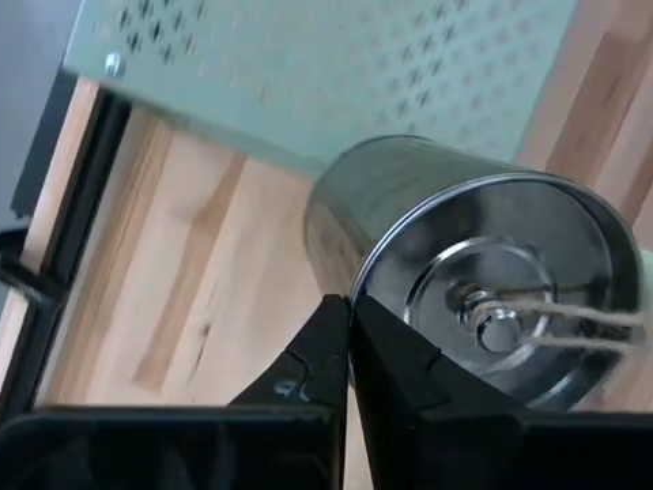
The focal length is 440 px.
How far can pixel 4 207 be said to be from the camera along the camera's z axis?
108.1 centimetres

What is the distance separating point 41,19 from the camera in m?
1.044

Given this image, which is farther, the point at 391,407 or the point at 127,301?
the point at 127,301

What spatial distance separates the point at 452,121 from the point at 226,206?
0.193 metres

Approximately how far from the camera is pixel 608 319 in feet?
0.415

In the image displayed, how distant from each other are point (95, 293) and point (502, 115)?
1.033 ft

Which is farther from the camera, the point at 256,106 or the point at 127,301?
the point at 127,301

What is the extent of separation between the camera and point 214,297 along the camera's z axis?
1.150ft

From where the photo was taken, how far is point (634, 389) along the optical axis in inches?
15.11

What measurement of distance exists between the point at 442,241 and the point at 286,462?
3.55 inches

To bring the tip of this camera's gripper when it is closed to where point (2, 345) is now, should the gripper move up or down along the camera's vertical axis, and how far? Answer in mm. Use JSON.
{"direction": "down", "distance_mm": 57}

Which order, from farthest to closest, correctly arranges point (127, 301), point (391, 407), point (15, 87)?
point (15, 87) → point (127, 301) → point (391, 407)

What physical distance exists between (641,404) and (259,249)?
1.159 feet

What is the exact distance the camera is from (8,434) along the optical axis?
1.33 inches

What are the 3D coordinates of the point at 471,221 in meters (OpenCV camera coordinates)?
(0.038, -0.006, 0.117)

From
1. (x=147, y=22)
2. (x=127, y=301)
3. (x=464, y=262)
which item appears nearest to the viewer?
(x=464, y=262)

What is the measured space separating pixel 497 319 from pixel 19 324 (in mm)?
345

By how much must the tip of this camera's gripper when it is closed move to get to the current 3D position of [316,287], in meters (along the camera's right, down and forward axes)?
(-0.014, 0.014, 0.246)

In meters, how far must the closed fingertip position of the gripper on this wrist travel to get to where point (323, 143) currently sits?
0.122

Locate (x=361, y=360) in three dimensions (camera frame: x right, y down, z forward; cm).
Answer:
(0.7, 2.3, 8.8)

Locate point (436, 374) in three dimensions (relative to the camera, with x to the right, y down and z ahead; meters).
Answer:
(0.017, 0.020, 0.067)

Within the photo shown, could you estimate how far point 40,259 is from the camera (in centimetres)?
32.3

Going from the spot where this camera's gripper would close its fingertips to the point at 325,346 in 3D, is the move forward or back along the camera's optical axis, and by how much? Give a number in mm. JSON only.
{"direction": "back", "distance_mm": 33}

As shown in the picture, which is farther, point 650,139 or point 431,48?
point 650,139

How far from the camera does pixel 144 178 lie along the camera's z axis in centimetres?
33.9

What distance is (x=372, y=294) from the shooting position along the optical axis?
0.381 ft

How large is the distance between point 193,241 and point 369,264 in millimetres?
270
